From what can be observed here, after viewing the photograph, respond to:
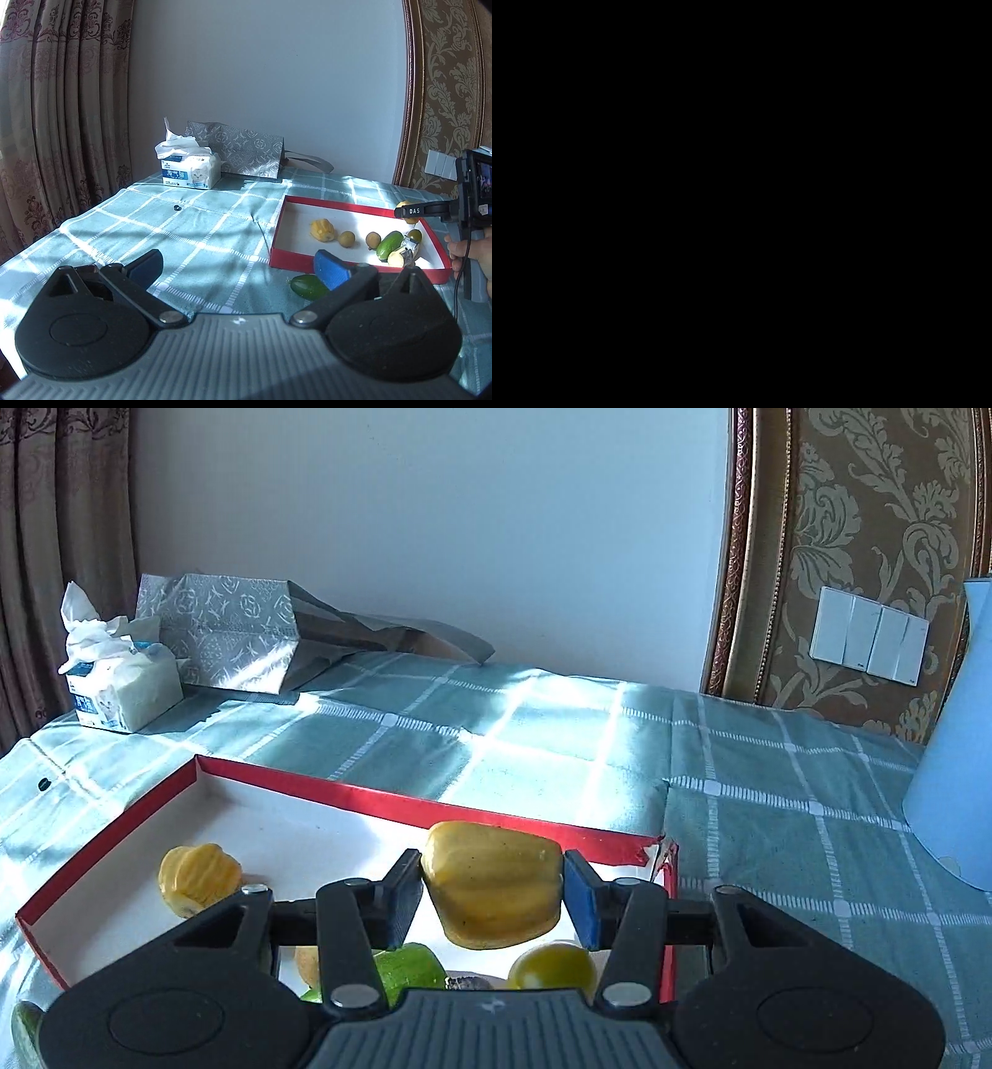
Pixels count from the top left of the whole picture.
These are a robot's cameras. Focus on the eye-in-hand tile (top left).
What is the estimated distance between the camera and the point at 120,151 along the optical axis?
1.07m

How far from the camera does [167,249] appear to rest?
339 mm

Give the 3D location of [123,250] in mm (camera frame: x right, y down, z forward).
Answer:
(-184, 88, 324)

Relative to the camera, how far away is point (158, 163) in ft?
3.65

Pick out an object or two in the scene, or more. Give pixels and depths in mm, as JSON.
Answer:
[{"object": "foil-like wrapping", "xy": [404, 254], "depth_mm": 274}, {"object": "ridged yellow fruit", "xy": [322, 229], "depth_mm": 357}, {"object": "patterned paper bag", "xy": [243, 150], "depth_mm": 619}, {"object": "tissue box", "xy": [191, 172], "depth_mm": 532}, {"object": "green fruit", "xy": [308, 287], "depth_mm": 249}]

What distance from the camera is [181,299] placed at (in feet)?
0.82

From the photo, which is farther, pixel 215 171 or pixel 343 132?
pixel 343 132

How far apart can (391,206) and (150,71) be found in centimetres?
111.9

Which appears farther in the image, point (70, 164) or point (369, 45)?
point (70, 164)

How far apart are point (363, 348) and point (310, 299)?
0.23 metres

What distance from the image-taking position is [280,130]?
860mm

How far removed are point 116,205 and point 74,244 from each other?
15.1 centimetres

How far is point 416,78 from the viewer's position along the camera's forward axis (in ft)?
1.73

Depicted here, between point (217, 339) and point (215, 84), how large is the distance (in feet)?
3.17

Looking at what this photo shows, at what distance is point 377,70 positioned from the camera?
2.086 feet

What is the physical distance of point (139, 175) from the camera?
1196 millimetres

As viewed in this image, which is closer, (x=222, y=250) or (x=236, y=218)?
(x=222, y=250)

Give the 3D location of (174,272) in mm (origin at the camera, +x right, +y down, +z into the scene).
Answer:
(-88, 107, 294)
